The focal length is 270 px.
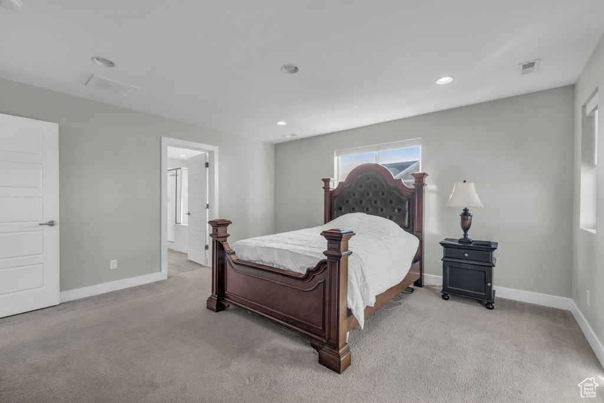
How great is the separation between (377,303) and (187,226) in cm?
420

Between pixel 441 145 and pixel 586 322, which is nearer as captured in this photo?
pixel 586 322

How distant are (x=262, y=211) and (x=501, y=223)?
3.94 m

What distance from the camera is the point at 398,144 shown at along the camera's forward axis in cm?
412

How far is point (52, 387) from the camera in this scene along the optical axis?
1660 millimetres

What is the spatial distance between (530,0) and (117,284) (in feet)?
15.9

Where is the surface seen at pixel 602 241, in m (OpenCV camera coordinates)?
(2.18, 0.29, 1.94)

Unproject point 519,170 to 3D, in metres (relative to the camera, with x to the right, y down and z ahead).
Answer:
(2.55, -0.37, 3.12)

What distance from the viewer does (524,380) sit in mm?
1734

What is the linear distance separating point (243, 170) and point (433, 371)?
424 centimetres

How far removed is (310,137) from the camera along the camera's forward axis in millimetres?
5141

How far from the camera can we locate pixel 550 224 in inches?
116

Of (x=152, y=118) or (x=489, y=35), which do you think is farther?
(x=152, y=118)

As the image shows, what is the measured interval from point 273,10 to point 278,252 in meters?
1.85

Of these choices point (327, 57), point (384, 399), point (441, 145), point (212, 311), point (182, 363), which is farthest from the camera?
point (441, 145)

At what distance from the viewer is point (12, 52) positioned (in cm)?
224

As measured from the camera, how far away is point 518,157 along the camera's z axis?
313 cm

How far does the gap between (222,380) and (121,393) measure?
59 cm

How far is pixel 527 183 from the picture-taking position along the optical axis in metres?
3.08

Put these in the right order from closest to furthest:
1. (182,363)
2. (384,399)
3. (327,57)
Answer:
(384,399)
(182,363)
(327,57)

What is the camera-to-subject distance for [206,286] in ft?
12.1

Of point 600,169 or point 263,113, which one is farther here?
point 263,113

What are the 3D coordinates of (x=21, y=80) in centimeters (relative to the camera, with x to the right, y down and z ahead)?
(-291, -125, 276)
